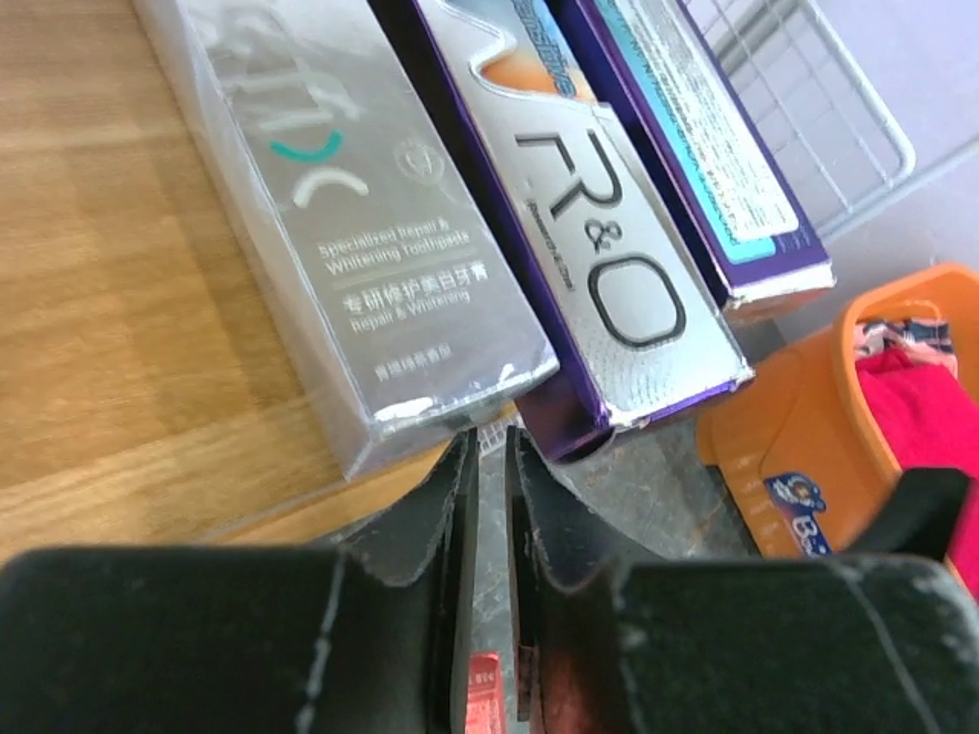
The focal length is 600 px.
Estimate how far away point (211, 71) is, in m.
0.121
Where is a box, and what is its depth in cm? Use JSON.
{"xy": [413, 335], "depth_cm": 11.7}
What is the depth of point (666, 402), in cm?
13.4
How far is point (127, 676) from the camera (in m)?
0.030
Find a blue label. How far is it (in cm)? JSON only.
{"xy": [797, 496], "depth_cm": 43.6}
